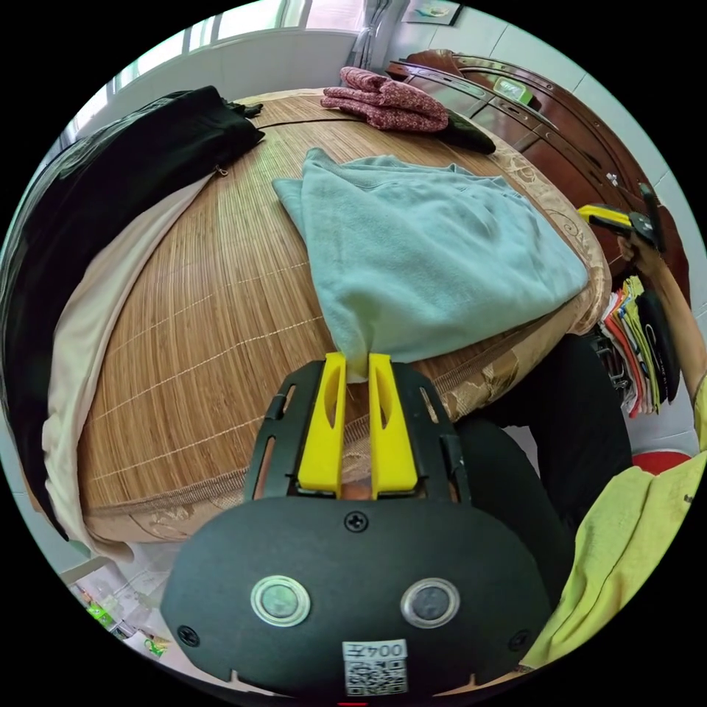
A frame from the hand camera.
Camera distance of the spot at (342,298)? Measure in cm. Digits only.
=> 17.0
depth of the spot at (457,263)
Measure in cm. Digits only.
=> 19.2
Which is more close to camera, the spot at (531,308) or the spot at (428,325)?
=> spot at (428,325)
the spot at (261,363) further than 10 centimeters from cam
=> yes
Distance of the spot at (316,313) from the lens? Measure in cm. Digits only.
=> 21.4
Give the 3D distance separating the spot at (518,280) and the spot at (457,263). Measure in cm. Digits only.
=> 10.6
